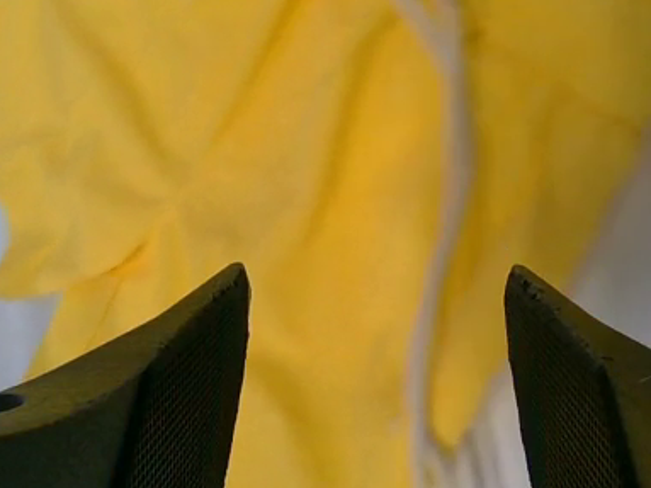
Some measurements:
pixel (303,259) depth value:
13.8 in
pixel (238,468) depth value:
14.8 in
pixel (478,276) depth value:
11.2 in
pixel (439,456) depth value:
11.8 in
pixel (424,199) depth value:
11.8 in
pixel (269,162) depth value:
14.6 in
